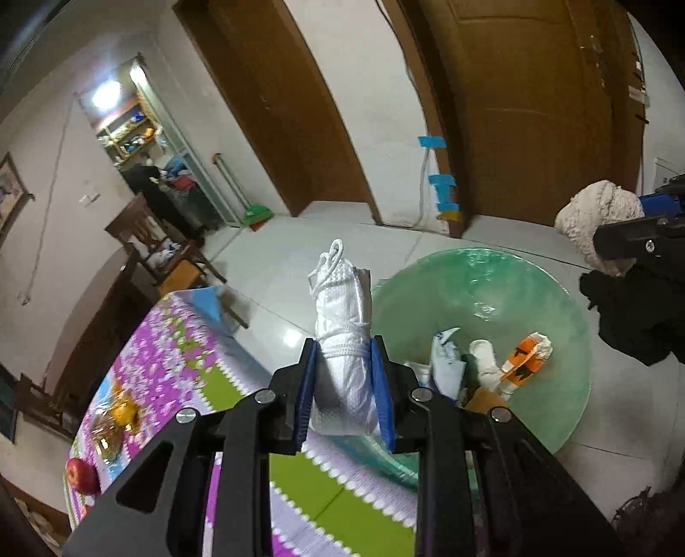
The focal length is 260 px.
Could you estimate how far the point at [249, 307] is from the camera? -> 1587 millimeters.
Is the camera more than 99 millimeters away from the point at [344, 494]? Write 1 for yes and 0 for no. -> 1
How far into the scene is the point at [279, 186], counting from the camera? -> 1963 millimeters.
